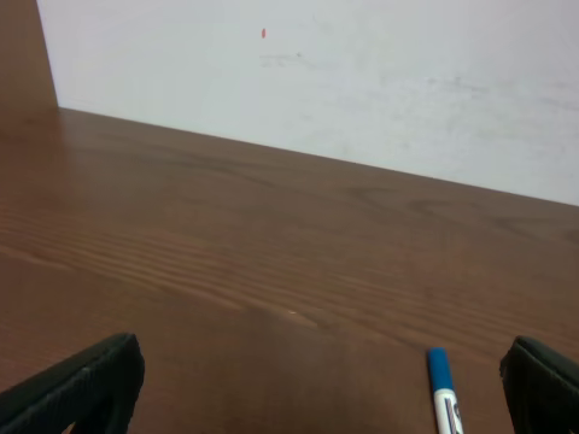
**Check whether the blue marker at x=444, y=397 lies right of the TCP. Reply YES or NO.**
YES

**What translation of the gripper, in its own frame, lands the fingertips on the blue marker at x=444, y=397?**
85mm to the right, 153mm down, 113mm forward

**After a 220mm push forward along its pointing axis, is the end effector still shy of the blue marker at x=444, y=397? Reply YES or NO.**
NO

